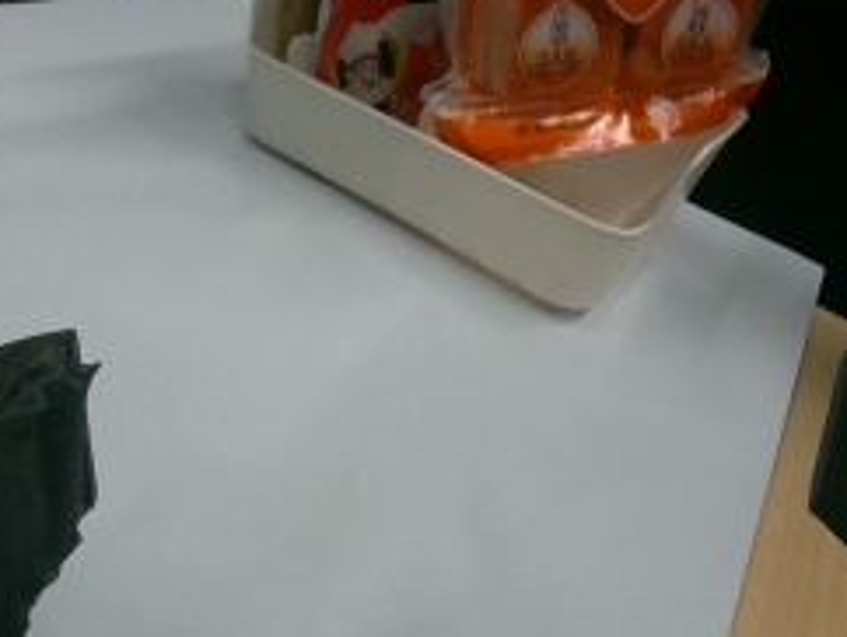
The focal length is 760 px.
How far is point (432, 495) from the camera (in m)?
0.248
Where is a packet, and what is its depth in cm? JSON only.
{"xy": [600, 8], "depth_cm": 32.8}
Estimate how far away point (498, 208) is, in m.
0.341
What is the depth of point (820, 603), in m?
0.259
